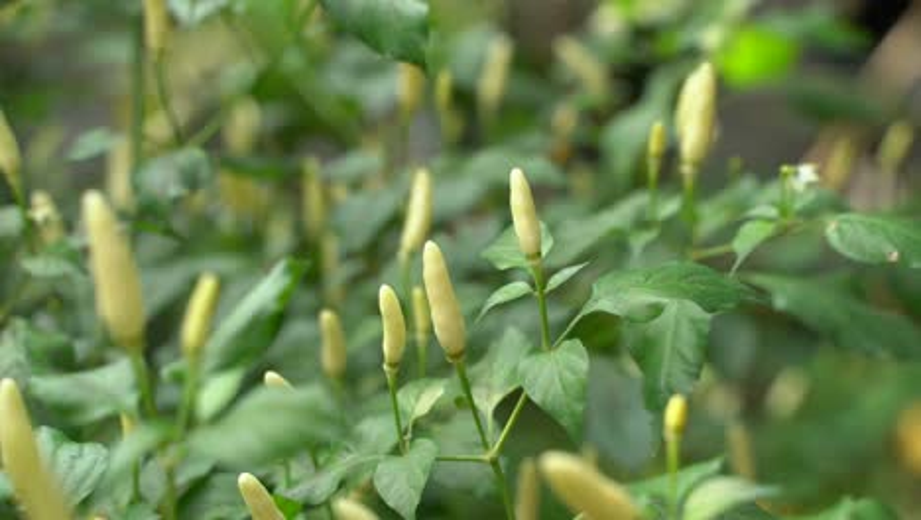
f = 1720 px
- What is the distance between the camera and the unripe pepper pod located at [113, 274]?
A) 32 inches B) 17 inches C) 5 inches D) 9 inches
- B
